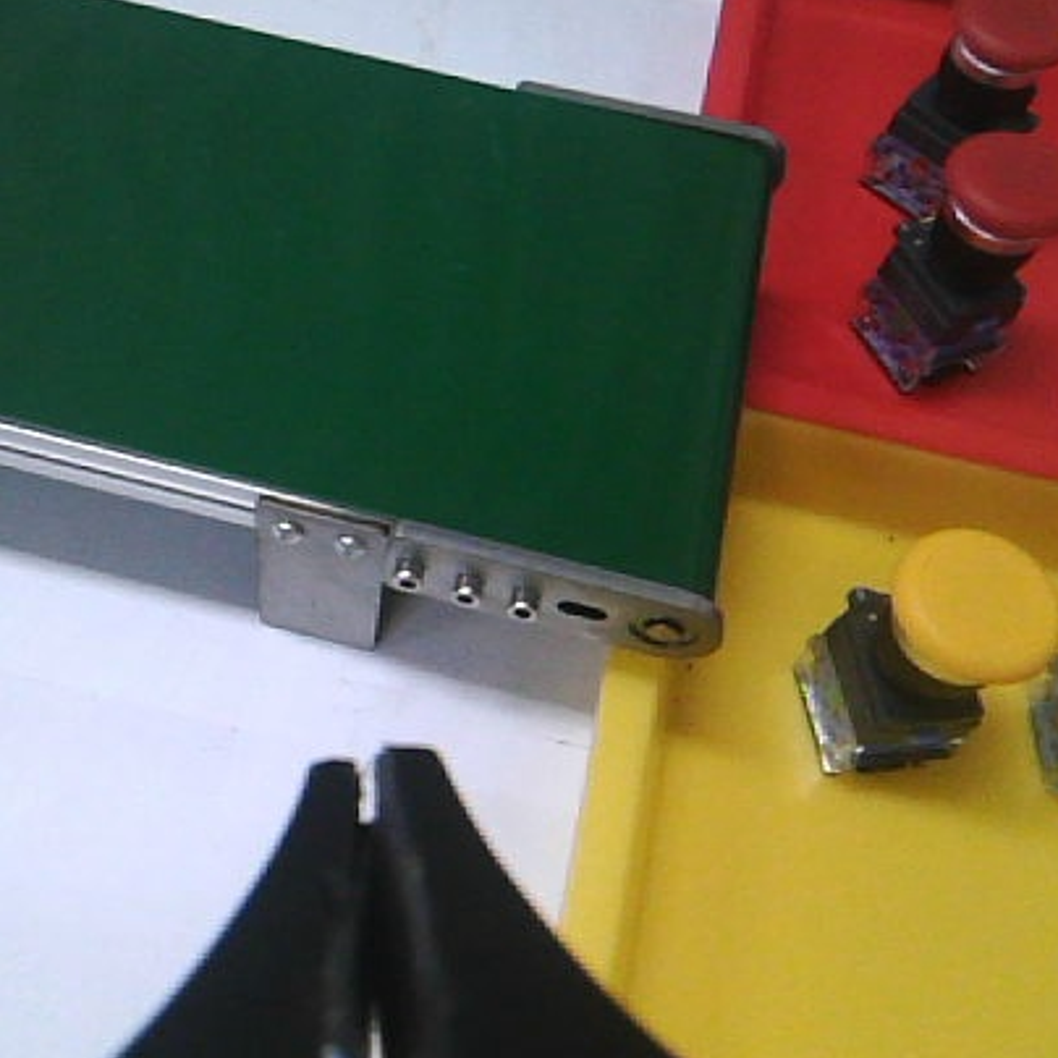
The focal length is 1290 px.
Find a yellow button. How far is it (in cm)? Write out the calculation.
Position in the image: (978, 611)
Endpoints: (976, 532), (976, 684)
Apparent span = 684 - 532 = 152 px
Real span ≈ 3.5 cm
Distance from the camera = focal length × real span / apparent span = 1290 × 3.5 / 152 = 29.7 cm
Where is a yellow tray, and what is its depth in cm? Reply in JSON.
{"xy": [946, 959], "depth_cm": 32.1}
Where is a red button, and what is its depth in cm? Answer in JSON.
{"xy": [1017, 24], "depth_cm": 38.3}
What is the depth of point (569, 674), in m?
0.36
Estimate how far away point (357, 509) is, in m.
0.30
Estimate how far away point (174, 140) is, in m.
0.36
